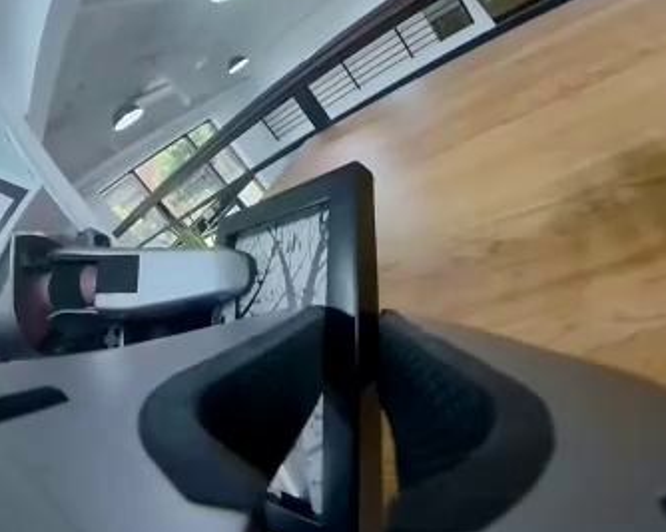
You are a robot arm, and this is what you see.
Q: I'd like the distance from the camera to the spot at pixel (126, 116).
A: 369.3 centimeters.
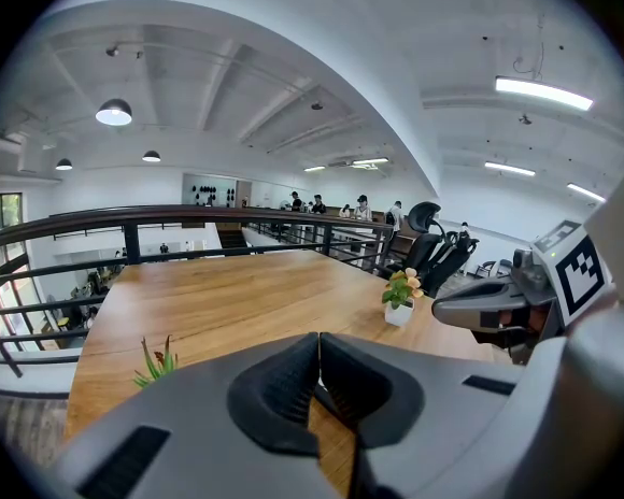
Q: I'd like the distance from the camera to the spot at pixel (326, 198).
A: 577.9 centimeters.
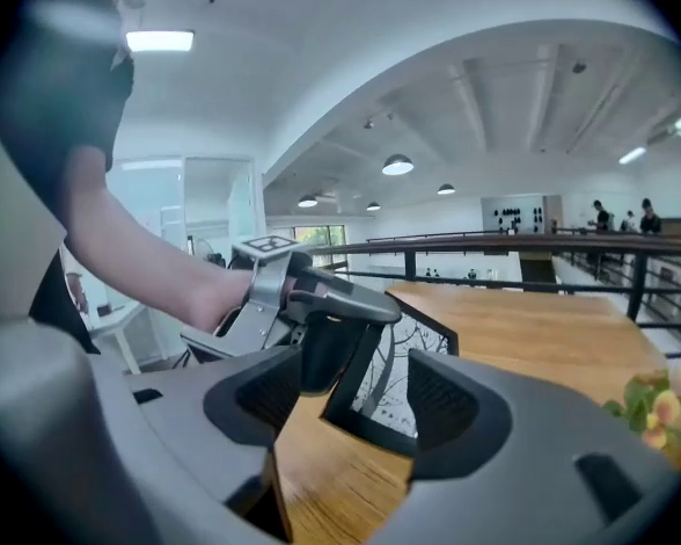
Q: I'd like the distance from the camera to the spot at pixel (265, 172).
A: 217.1 centimeters.
